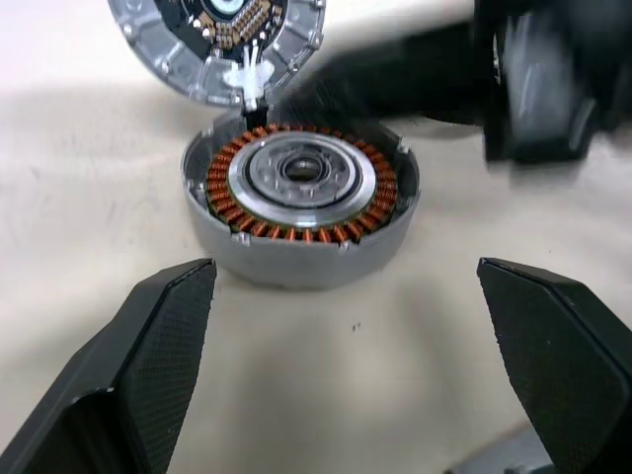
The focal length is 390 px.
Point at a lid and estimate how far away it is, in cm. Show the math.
Pixel: (224, 53)
Edges: (137, 54), (311, 54)
Size in pixels = 311 - 137 = 174 px
Physical size ≈ 6.9 cm
Depth = focal length · physical size / size in pixels = 390 · 6.9 / 174 = 15.5 cm
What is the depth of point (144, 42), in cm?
13.4
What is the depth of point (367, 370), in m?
0.12
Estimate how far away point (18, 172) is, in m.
0.17
